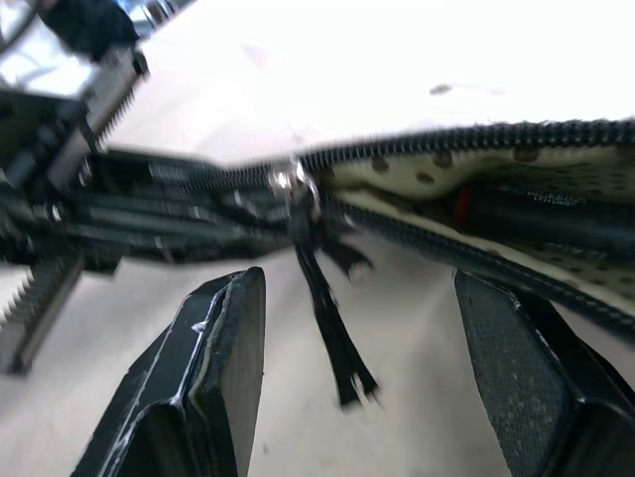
distance camera to the spot at pixel [250, 251] ... 5 inches.
the spot at pixel [463, 317] camera distance ... 4 inches.
the spot at pixel [250, 210] z distance from camera ... 4 inches.
the spot at pixel [303, 173] z-depth ... 3 inches.
